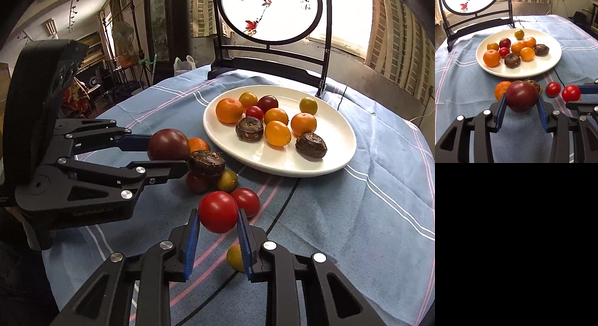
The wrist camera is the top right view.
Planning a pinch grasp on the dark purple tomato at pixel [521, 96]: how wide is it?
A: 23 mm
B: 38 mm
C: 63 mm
B: 38 mm
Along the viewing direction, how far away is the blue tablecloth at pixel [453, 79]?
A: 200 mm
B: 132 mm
A: 200 mm
